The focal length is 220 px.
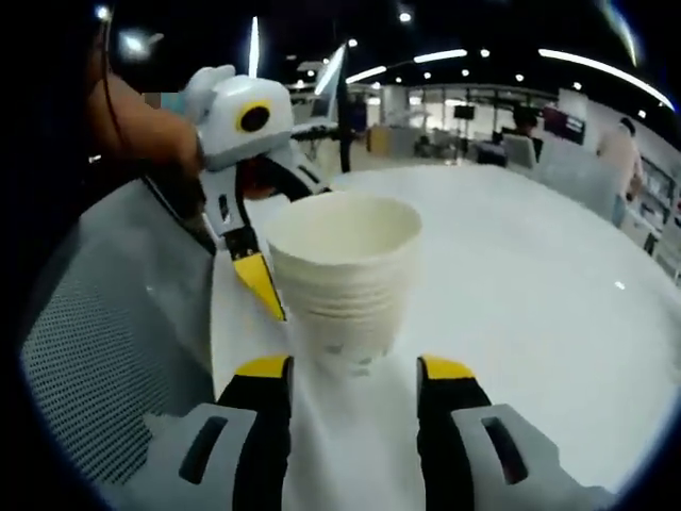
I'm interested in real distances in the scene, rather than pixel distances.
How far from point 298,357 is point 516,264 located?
28.7 cm

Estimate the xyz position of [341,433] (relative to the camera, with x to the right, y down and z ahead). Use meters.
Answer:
(-0.007, 0.110, 0.111)

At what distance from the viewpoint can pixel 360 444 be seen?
10.4 centimetres

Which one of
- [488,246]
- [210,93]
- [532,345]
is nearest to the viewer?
[210,93]

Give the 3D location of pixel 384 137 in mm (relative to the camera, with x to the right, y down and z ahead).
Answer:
(776, -2864, 4737)

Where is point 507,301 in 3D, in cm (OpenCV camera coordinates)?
(16.5, 4.6, 19.5)

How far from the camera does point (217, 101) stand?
10.2 cm

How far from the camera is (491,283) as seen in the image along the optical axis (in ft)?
0.725

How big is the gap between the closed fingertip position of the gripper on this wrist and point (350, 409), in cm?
4.6

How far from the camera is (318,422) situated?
0.117m

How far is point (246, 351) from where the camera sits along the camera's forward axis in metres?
0.162

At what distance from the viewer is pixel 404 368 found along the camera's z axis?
0.492 ft

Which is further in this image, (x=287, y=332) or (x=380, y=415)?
(x=287, y=332)

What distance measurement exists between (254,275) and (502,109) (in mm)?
6112

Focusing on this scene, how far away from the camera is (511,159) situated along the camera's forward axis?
5.341 ft

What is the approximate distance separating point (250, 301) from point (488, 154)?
460.6 centimetres

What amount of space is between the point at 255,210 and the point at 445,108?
5916 mm

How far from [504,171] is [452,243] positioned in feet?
2.872

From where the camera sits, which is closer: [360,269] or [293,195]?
[360,269]

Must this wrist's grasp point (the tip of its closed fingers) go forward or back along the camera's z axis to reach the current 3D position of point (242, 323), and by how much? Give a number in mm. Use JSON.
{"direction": "forward", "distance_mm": 60}

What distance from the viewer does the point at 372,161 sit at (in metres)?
4.648

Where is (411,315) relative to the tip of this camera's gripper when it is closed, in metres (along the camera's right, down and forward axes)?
(0.042, -0.004, 0.066)

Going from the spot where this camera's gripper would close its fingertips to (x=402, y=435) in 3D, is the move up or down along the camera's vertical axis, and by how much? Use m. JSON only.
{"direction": "down", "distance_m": 0.056}

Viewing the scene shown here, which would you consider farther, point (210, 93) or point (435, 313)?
point (435, 313)

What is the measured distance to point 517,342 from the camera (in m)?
0.153

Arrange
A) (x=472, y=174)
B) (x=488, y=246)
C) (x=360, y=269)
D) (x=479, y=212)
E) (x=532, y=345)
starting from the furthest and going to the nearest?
(x=472, y=174), (x=479, y=212), (x=488, y=246), (x=532, y=345), (x=360, y=269)

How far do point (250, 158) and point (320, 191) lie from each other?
0.221 feet
